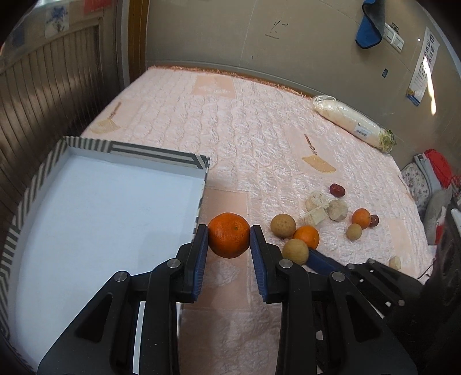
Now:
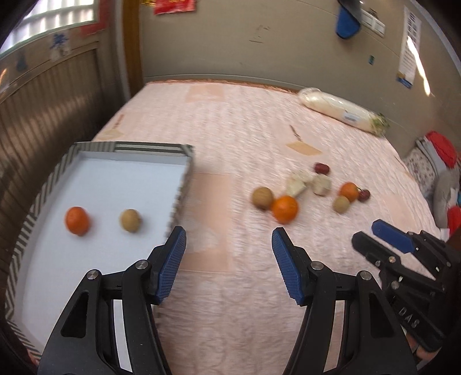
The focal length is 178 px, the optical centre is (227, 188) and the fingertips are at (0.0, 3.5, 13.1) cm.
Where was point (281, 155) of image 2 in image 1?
[297, 171]
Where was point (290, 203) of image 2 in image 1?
[313, 236]
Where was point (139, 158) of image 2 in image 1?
[141, 164]
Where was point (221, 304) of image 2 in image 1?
[237, 340]
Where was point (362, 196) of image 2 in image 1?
[372, 222]
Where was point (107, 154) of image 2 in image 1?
[101, 154]
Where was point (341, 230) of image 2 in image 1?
[352, 259]
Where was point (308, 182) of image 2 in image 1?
[327, 207]
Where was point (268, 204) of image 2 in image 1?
[289, 235]
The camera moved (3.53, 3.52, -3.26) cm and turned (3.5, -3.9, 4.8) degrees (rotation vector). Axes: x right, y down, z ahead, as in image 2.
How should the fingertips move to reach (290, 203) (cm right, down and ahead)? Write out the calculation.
Match in image 1: (313, 236)
Lens distortion: too large to triangulate
Depth: about 19.1 cm
Right of the camera: about 7.0 cm
Down from the camera: about 1.7 cm
From the fingertips = (right, down, depth) - fingertips = (7.0, 1.7, 19.1) - (0.0, 3.5, 13.1) = (7.0, -1.8, 6.0) cm
If I closed now, would that point be between the fingertips? no
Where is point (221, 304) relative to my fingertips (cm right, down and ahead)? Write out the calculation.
Match in image 1: (237, 340)
Lens distortion: too large to triangulate
Depth: about 14.1 cm
Right of the camera: about -0.6 cm
Down from the camera: about 10.9 cm
From the fingertips = (right, down, depth) - fingertips = (-0.6, 10.9, 14.1) - (0.0, 3.5, 13.1) = (-0.6, 7.4, 1.0) cm
If I closed now, would that point be between the fingertips? no
